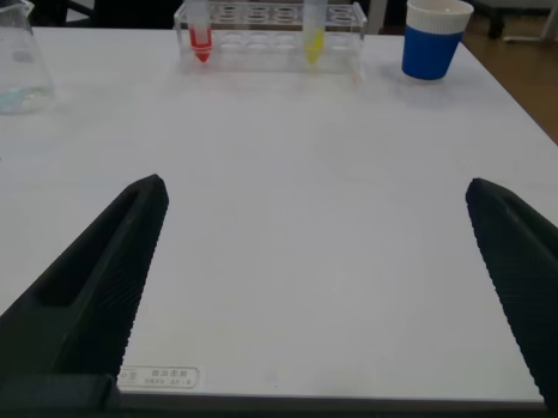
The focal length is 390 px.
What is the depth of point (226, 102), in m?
0.462
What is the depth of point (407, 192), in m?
0.349
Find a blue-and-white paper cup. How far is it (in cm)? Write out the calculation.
Position in the image: (438, 14)
Edges: (404, 36), (460, 40)
Span in the image = sqrt((460 - 404)**2 + (40 - 36)**2) = 56 px
Real span ~ 6.7 cm
Distance from the camera = focal length * real span / span in the image = 390 * 6.7 / 56 = 46.7 cm
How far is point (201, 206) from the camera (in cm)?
32.8
